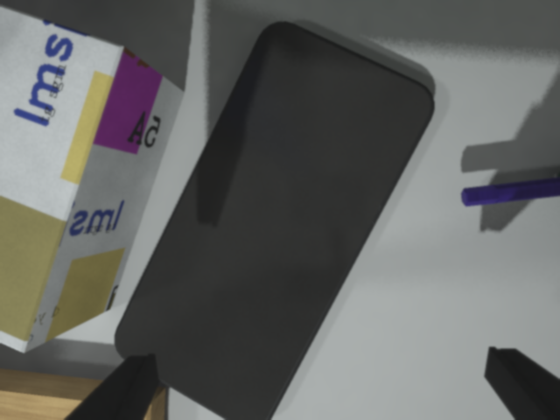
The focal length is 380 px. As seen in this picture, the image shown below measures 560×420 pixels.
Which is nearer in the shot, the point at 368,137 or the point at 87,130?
the point at 87,130

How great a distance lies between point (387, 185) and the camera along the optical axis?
0.137m

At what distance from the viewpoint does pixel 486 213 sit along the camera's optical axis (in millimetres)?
141

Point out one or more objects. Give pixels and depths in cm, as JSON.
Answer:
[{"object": "phone", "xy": [273, 220], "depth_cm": 14.3}, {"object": "block", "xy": [53, 395], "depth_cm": 14.8}, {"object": "box", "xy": [71, 171], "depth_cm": 11.0}]

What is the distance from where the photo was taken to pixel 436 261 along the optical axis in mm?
144

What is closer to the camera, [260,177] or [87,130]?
[87,130]

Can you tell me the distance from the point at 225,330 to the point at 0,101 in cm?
10.5

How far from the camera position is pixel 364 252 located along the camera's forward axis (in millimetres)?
147

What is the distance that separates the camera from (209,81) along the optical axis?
15.3 centimetres

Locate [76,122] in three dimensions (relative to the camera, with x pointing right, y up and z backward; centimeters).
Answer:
(-5.8, 2.5, -10.9)

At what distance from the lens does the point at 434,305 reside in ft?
0.474

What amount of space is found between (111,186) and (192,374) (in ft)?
0.256

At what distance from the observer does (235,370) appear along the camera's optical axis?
0.479 feet

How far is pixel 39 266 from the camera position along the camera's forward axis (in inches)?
4.40

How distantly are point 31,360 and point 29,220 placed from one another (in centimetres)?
8.9

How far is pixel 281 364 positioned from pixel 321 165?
0.076 m

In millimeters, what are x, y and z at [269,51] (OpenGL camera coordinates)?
(-4, 59, -141)
